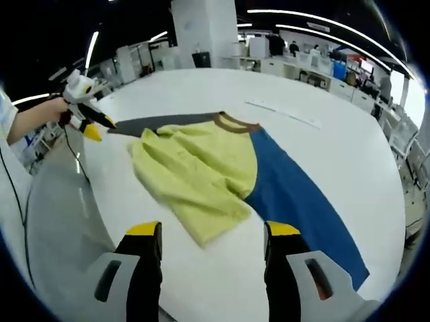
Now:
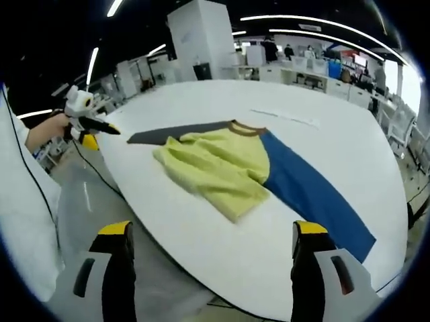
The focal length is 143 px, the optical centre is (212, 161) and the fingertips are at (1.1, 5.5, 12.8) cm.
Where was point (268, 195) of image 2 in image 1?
[249, 214]
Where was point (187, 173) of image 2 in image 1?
[153, 176]
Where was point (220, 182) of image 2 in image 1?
[189, 193]
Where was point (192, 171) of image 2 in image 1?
[160, 174]
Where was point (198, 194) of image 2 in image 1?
[165, 205]
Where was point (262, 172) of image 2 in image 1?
[245, 182]
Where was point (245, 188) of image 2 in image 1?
[219, 205]
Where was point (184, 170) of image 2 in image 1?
[151, 172]
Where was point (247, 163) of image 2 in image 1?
[229, 168]
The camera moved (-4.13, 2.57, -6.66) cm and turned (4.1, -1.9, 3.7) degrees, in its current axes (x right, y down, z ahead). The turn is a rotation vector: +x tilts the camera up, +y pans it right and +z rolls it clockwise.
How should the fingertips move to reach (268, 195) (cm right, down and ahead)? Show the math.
Same point in image 1: (249, 214)
Lens distortion: small
Corrected for the turn = (249, 214) rotated by (-4.1, 1.9, -3.7) degrees = (259, 224)
Parallax in y = 224 − 195 = 29 px
Pixels from centre = 224 − 161 = 63 px
Depth = (focal length × move down − pixels from centre × move ahead) / parallax = (143 × 2.57 − 63 × (-6.66)) / 29 = (367.51 − (-419.58)) / 29 = 787.09 / 29 = 27.1 cm
Right of the camera ≈ 11.5 cm
Down from the camera ≈ 7.0 cm
From the fingertips = (right, down, depth) − fingertips = (11.5, 7.0, 27.1) − (1.1, 5.5, 12.8) = (10.4, 1.5, 14.3) cm
Between the fingers? no
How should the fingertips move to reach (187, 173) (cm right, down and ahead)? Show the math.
Same point in image 1: (153, 176)
Lens distortion: too large to triangulate
Estimated depth ≈ 32.3 cm
Right of the camera = (x − centre x) × depth / focal length = (187 − 212) × 32.3 / 143 = -5.6 cm
Down from the camera = (y − centre y) × depth / focal length = (173 − 161) × 32.3 / 143 = 2.7 cm
From the fingertips = (right, down, depth) − fingertips = (-5.6, 2.7, 32.3) − (1.1, 5.5, 12.8) = (-6.7, -2.8, 19.5) cm
Between the fingers? no
